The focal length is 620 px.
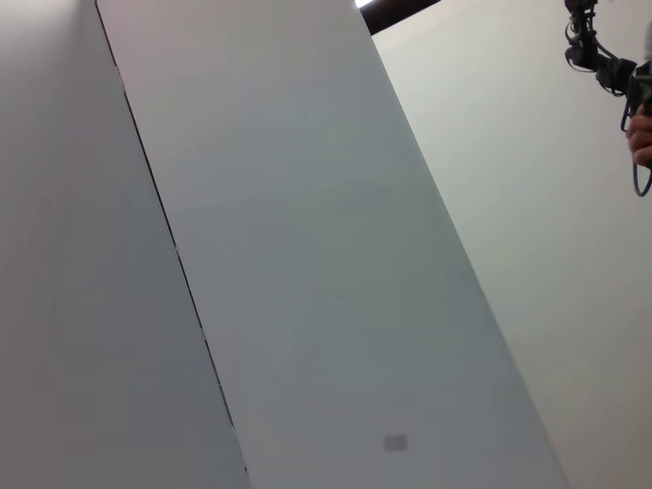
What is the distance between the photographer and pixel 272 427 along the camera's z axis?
849mm

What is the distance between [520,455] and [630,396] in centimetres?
113.3

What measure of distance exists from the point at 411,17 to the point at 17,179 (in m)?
1.90

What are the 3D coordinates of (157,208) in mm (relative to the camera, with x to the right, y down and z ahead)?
(-234, -57, 902)

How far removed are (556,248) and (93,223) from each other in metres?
1.55

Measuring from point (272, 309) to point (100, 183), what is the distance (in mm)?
287

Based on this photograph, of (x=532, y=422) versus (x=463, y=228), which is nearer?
(x=532, y=422)

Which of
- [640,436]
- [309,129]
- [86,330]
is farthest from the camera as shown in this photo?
[640,436]

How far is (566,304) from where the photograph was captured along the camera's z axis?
1908 millimetres

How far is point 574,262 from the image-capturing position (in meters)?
1.92

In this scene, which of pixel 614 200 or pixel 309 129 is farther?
pixel 614 200

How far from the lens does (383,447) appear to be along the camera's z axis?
2.791 feet

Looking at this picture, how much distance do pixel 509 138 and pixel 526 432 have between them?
139.6 centimetres

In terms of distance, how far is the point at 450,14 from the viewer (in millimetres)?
2233

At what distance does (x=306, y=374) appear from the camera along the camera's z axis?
2.843ft

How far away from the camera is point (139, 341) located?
76.5 cm

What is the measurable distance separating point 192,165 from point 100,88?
0.17 meters

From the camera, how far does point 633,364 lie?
180.7cm

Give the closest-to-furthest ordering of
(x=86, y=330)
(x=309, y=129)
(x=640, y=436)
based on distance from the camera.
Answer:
(x=86, y=330) → (x=309, y=129) → (x=640, y=436)

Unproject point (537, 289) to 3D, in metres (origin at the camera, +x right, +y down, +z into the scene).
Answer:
(0.682, 0.133, 1.952)

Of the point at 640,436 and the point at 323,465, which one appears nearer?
the point at 323,465

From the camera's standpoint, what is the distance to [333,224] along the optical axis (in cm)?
91.5

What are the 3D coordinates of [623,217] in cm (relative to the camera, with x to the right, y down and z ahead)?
(91.5, -9.0, 188.3)
